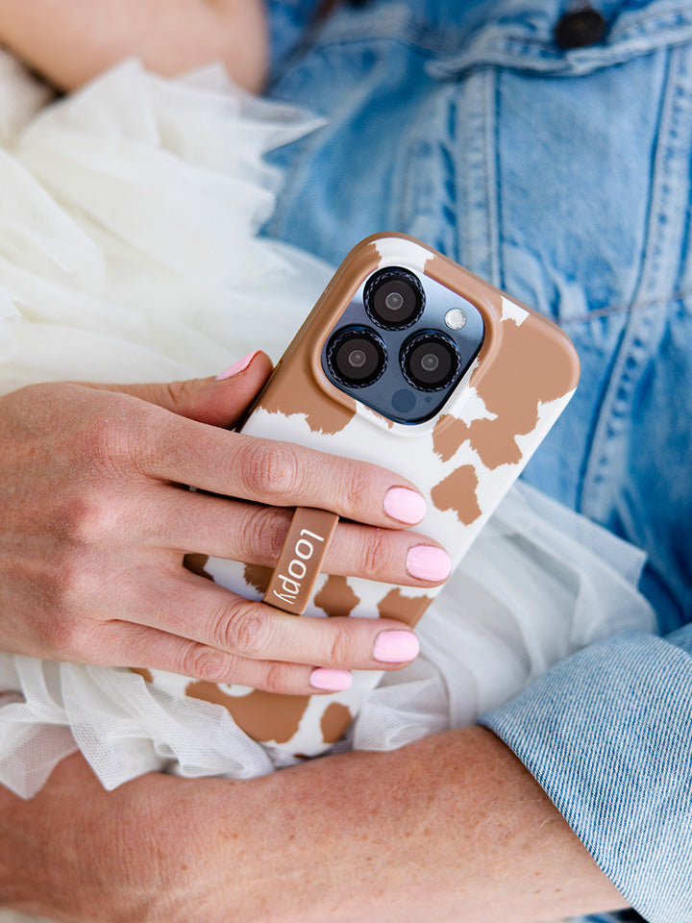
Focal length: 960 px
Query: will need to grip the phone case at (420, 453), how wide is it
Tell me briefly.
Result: Around 2.9 inches, I'd say.
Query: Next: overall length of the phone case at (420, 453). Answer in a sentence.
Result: It's 5.8 inches long.
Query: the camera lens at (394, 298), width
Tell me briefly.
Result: Somewhere near 0.7 inches.
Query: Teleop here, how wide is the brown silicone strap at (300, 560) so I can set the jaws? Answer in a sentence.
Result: That'd be about 0.4 inches.
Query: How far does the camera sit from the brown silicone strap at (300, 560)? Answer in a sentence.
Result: The brown silicone strap at (300, 560) sits about 10.4 inches away.
